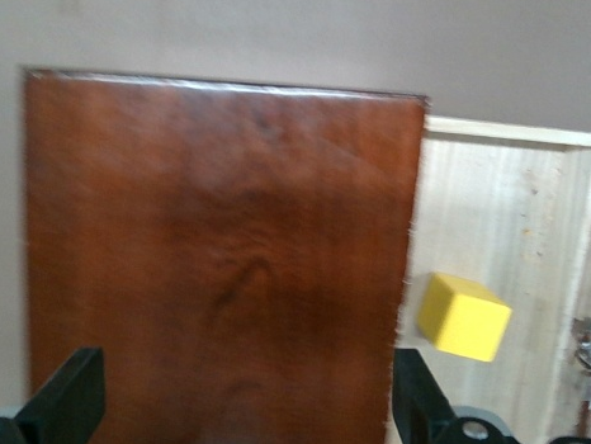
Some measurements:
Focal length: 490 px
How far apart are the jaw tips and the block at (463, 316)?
About 0.27 metres.
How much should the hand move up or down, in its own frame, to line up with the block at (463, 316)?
Shift 0.06 metres down.
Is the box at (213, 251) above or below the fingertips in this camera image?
In the camera image, the box at (213, 251) is above the fingertips.
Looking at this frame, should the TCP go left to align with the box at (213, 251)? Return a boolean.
true
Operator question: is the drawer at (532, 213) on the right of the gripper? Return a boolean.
true
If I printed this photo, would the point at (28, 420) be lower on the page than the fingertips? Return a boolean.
True.
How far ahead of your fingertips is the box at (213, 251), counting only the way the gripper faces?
I'd say 0.16 metres.
